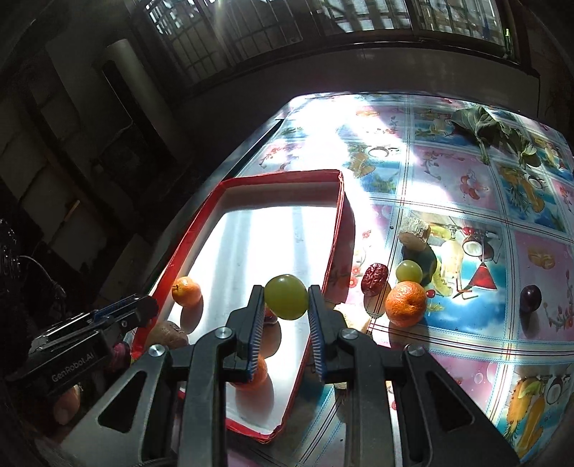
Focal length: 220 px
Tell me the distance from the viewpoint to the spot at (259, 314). 9.6 cm
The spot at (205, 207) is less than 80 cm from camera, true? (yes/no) Yes
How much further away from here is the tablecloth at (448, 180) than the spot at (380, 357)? 16.3 cm
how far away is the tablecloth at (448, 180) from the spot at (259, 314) 28.5 cm
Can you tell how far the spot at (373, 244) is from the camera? 21.6 cm
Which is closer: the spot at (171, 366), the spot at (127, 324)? The spot at (171, 366)
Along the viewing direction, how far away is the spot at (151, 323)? 22.8 cm
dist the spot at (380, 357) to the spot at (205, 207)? 31.3 cm
